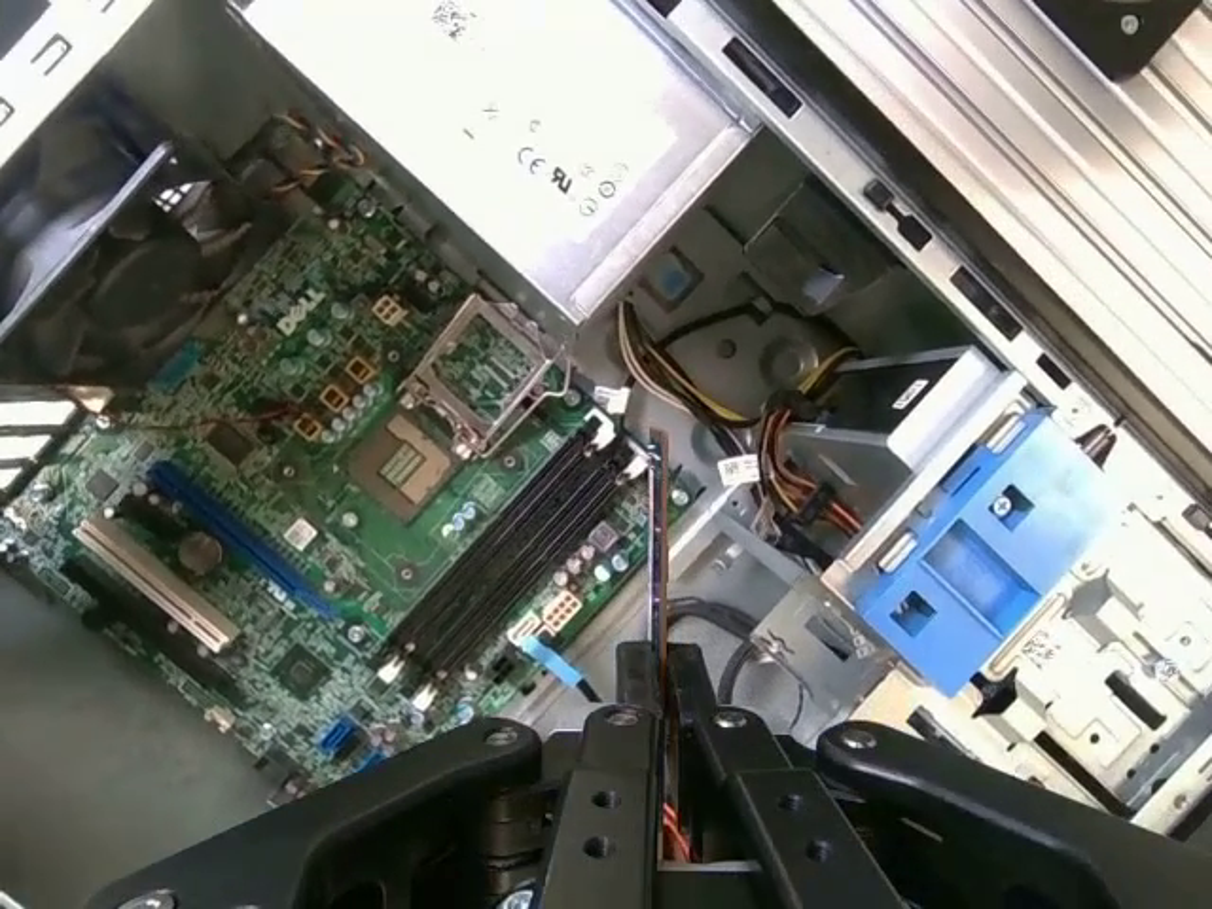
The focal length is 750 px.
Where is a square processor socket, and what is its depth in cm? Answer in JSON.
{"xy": [402, 464], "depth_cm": 36.4}
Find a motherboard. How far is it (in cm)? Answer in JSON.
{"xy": [368, 491], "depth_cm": 36.3}
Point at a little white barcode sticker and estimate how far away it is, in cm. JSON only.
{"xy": [739, 472], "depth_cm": 35.0}
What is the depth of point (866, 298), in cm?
29.4
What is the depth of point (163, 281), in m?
0.263
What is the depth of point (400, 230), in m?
0.355
